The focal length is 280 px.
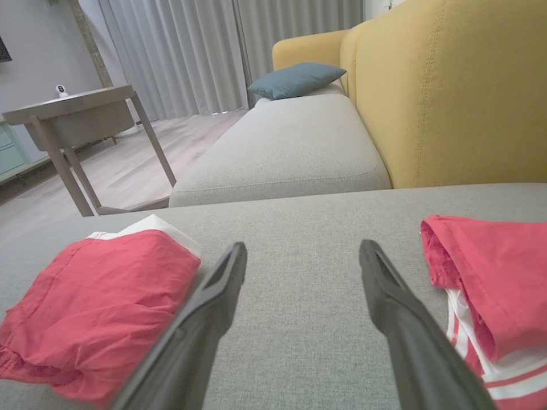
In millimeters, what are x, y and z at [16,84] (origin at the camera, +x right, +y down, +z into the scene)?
(-2164, -1016, 2542)

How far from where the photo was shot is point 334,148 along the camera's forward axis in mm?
730

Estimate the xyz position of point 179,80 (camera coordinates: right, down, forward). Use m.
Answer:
(-1.181, -1.585, 3.805)

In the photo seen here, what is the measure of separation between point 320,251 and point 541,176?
0.516m

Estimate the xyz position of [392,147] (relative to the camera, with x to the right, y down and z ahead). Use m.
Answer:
(0.278, -0.134, 0.643)

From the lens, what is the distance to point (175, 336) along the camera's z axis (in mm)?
68

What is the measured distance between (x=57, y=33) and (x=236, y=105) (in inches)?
74.43

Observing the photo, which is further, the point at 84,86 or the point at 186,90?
the point at 186,90

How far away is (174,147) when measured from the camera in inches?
102.93

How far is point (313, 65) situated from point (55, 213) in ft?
5.758

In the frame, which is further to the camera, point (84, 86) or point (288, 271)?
point (84, 86)

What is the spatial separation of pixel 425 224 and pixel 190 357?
29.8cm

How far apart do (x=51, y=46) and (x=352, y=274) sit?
3749mm

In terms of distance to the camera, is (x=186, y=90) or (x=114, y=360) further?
(x=186, y=90)

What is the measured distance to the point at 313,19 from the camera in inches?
128.74

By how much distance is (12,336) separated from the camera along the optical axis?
0.222 meters

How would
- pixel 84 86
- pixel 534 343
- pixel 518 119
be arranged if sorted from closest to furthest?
1. pixel 534 343
2. pixel 518 119
3. pixel 84 86

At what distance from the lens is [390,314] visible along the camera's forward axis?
0.075 meters

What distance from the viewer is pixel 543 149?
47.6cm

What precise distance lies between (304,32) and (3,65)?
2837 millimetres

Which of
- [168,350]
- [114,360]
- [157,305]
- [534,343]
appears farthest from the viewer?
[157,305]

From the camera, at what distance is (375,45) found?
88.5 cm

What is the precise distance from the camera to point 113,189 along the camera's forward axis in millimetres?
1868
